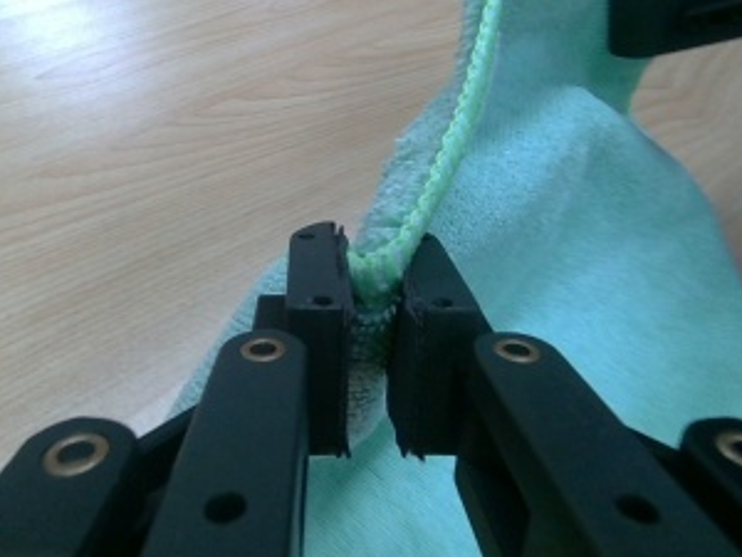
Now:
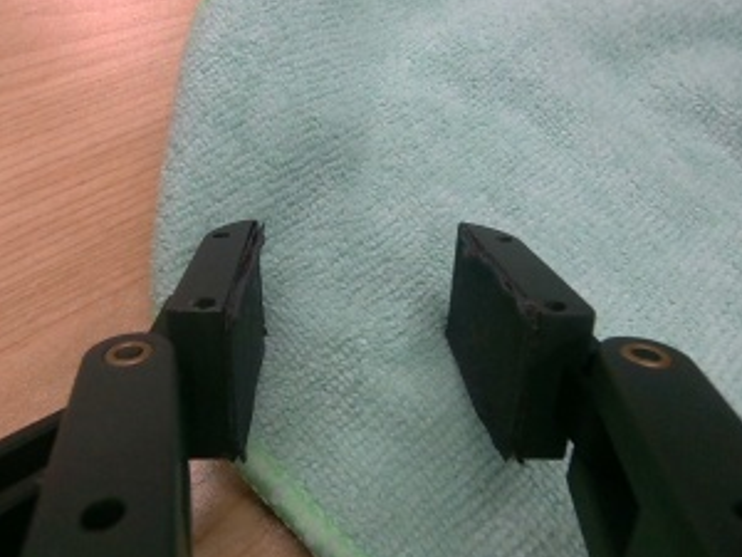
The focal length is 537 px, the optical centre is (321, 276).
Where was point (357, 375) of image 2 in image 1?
hidden
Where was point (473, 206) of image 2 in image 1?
hidden
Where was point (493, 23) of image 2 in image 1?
[365, 190]
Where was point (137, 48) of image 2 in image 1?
[114, 205]
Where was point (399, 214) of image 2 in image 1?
hidden
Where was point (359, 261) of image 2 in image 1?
hidden
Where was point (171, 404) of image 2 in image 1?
on the gripper
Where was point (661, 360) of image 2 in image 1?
on the gripper
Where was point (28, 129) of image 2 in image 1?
[37, 271]
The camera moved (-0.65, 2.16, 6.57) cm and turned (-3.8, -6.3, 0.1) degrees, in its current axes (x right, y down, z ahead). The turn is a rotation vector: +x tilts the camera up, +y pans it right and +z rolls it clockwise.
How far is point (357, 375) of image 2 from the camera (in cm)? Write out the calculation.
Match in image 1: hidden, so can't triangulate
Depth by eye ≈ 9.5 cm
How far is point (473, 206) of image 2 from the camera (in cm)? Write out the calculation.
Match in image 1: hidden, so can't triangulate
Depth by eye ≈ 11.4 cm
